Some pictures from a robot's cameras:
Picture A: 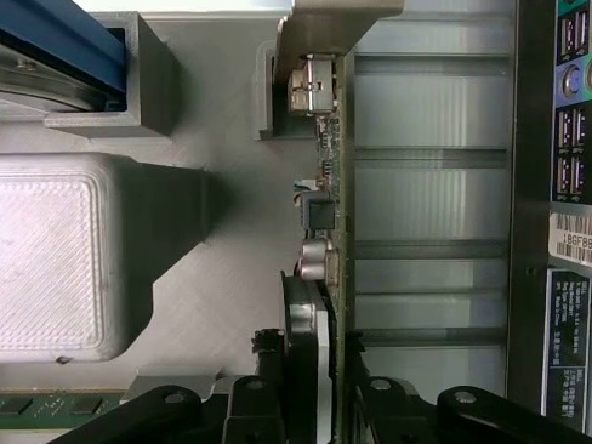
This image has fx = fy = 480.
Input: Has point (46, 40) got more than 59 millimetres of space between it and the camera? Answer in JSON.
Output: {"answer": true}
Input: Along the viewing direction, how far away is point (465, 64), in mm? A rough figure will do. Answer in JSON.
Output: {"answer_mm": 204}
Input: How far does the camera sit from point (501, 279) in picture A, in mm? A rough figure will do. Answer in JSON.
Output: {"answer_mm": 214}
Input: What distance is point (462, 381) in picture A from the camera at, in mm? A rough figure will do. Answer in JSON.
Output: {"answer_mm": 219}
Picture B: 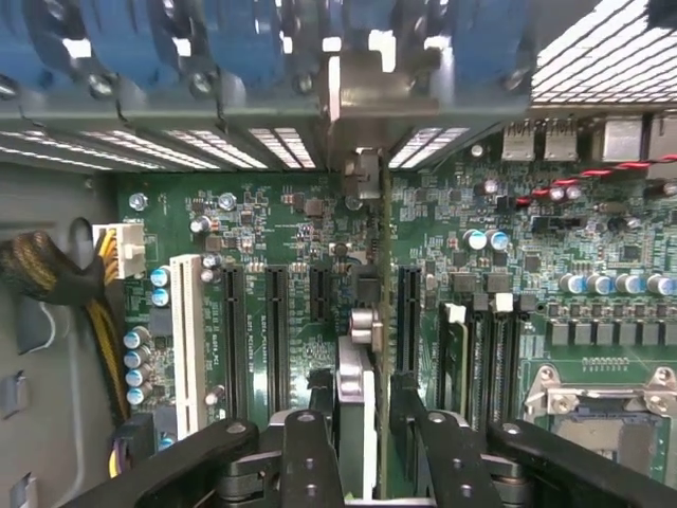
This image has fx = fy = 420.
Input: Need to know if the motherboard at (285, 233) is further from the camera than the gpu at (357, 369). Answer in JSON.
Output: {"answer": true}
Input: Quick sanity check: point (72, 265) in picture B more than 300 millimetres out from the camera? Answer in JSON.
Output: {"answer": false}
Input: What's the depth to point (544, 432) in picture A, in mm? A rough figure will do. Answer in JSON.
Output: {"answer_mm": 89}
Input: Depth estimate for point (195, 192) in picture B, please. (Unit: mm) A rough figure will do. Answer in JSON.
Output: {"answer_mm": 193}
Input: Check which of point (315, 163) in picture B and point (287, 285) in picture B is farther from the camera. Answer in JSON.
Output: {"answer": "point (287, 285) in picture B"}
